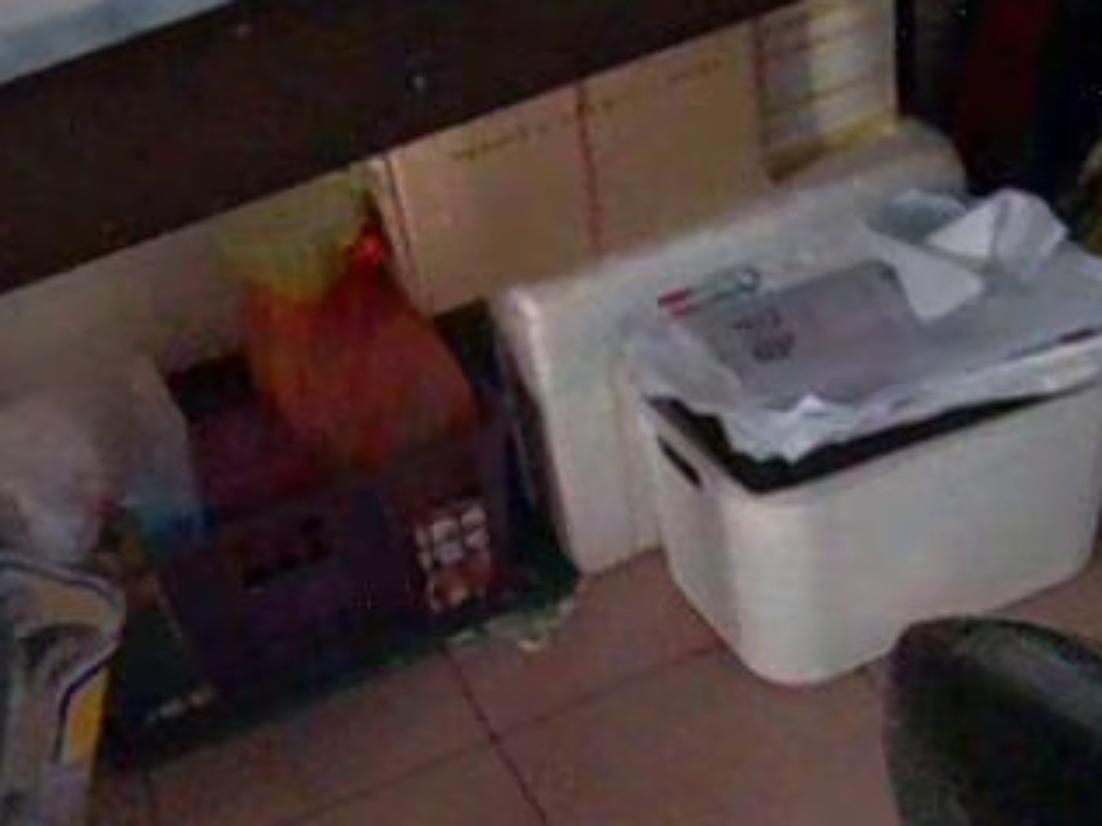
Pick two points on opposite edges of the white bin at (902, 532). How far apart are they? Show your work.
True size ≈ 31.4 cm
Endpoints: (665, 547), (1095, 521)
Size in pixels = √((1095 − 665)² + (547 − 521)²) = 431 px
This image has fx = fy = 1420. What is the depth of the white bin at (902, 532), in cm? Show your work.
Distance = focal length × true size ÷ size in pixels = 1420 × 31.4 ÷ 431 = 103.5 cm
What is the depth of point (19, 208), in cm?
50.5
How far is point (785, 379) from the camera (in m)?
0.950
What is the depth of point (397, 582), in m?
1.193
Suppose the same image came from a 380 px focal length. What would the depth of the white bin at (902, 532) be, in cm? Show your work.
Distance = focal length × true size ÷ size in pixels = 380 × 31.4 ÷ 431 = 27.7 cm
